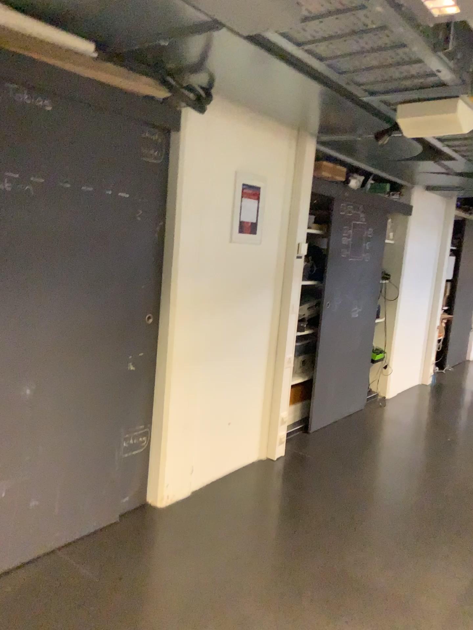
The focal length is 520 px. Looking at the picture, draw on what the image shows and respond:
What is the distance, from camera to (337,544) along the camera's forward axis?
2.69 m

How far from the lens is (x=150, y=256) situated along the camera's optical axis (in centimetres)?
267

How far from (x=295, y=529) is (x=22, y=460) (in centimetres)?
145

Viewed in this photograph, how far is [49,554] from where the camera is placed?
2.39 metres

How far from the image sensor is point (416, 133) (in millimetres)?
2299

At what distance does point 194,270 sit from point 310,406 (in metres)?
1.94

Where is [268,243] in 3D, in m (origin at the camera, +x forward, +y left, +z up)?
(3.40, -0.20, 0.45)

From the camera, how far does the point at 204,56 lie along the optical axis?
2.02m

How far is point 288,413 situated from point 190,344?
5.08 ft

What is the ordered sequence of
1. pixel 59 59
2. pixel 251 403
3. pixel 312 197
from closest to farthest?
pixel 59 59 < pixel 251 403 < pixel 312 197

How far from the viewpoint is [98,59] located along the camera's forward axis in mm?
2051

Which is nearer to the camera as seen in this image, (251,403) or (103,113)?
(103,113)

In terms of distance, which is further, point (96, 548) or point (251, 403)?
point (251, 403)

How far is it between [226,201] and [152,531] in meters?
1.82

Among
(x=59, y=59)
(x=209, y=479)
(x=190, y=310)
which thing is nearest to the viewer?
(x=59, y=59)

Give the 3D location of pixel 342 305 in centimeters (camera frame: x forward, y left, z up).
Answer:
(443, -89, 7)

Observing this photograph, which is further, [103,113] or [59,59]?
[103,113]

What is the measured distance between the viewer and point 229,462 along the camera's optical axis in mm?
3412

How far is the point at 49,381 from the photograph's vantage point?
2285 mm

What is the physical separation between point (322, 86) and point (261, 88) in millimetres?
529

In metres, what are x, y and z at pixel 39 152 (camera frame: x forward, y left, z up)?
(2.10, 0.79, 0.64)

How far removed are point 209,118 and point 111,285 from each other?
3.47ft

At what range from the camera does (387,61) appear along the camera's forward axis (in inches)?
68.4
